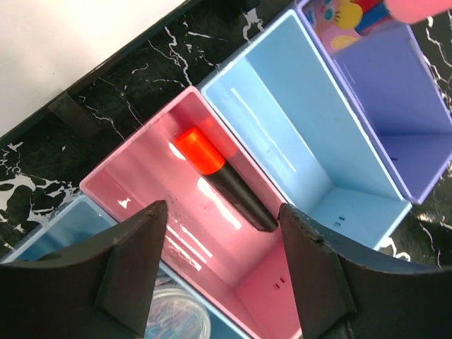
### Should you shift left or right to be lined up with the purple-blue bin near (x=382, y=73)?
right

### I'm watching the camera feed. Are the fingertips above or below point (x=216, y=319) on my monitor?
above

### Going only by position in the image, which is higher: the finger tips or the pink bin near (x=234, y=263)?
the finger tips

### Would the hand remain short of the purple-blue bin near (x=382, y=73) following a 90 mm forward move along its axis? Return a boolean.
true

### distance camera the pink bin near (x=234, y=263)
242 mm

